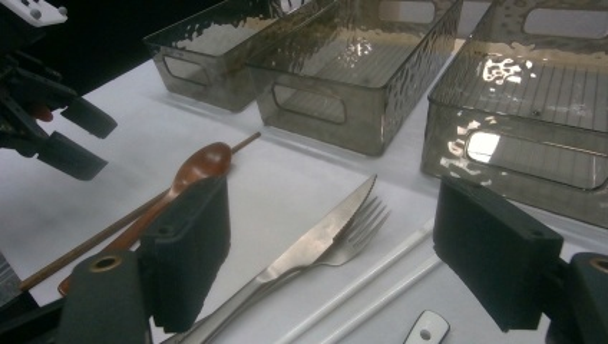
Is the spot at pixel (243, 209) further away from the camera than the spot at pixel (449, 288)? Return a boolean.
true
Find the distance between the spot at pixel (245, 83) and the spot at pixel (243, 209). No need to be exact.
7 inches
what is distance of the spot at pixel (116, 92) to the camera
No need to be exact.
19 inches
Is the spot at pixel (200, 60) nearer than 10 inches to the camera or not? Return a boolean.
false
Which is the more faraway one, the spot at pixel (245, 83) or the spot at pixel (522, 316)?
the spot at pixel (245, 83)
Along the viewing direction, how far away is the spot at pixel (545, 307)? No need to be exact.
3 inches
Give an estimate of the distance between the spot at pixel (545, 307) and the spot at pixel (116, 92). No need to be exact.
22 inches
